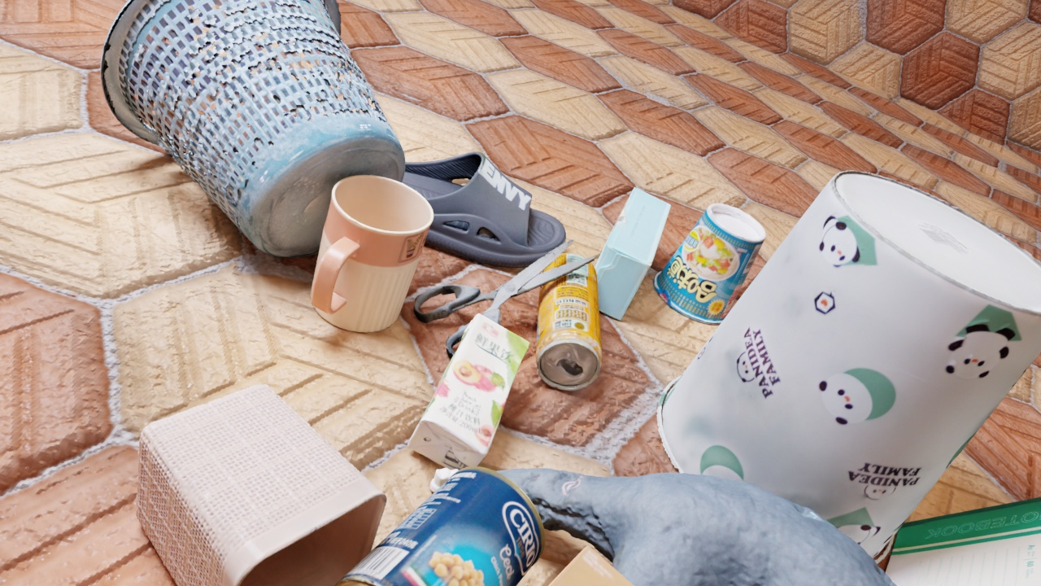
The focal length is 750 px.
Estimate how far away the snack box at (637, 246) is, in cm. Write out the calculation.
Endpoints: (657, 197), (600, 311)
Real size ≈ 14.0 cm
Size in pixels = √((657 - 600)² + (311 - 197)²) = 127 px
Depth = focal length · real size / size in pixels = 750 · 14.0 / 127 = 82.7 cm
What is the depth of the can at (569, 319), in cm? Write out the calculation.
Endpoints: (569, 272), (576, 390)
Real size ≈ 10.9 cm
Size in pixels = √((576 - 569)² + (390 - 272)²) = 118 px
Depth = focal length · real size / size in pixels = 750 · 10.9 / 118 = 69.3 cm
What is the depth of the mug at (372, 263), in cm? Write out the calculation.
Endpoints: (388, 178), (353, 331)
Real size ≈ 12.8 cm
Size in pixels = √((388 - 353)² + (331 - 178)²) = 157 px
Depth = focal length · real size / size in pixels = 750 · 12.8 / 157 = 61.1 cm
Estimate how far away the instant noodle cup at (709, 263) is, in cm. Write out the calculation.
Endpoints: (739, 209), (678, 313)
Real size ≈ 13.5 cm
Size in pixels = √((739 - 678)² + (313 - 209)²) = 121 px
Depth = focal length · real size / size in pixels = 750 · 13.5 / 121 = 83.7 cm
